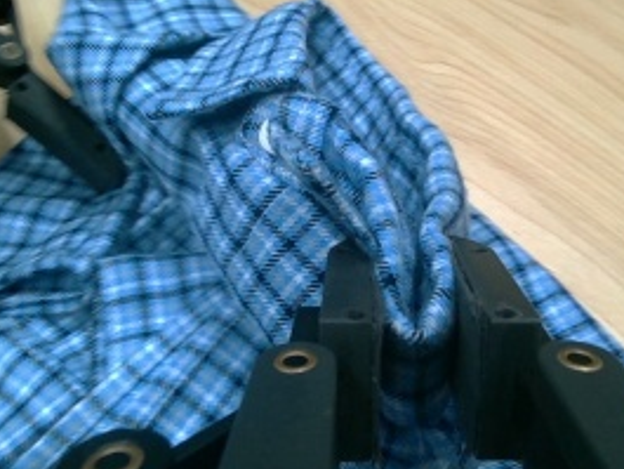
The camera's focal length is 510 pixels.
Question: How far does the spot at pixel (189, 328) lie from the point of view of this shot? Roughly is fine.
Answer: About 14 cm from the camera.

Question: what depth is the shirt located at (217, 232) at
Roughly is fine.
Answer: Looks like 12 cm.

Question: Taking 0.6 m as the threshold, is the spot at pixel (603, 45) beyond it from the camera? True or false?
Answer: false

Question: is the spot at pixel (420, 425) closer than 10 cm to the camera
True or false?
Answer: true

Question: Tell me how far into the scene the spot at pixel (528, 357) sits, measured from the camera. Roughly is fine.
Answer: 7 cm.

